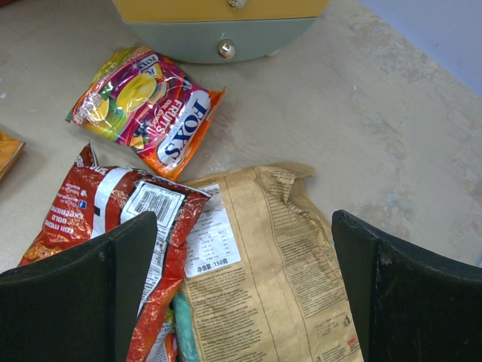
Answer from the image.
the fruit candy packet at (141, 102) width: 14.5 centimetres.
